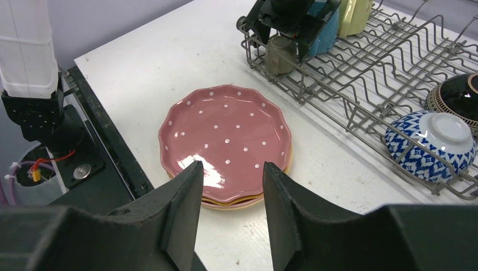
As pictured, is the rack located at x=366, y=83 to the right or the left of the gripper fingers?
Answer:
Right.
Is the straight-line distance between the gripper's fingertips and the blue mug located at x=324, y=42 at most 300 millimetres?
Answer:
No.
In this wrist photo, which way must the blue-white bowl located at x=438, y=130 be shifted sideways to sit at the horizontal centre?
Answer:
Left.
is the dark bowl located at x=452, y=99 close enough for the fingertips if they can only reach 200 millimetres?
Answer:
No.
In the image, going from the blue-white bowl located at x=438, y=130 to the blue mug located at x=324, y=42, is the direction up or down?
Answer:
Up.
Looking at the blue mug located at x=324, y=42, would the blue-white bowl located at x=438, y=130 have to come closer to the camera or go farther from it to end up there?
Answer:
Farther.
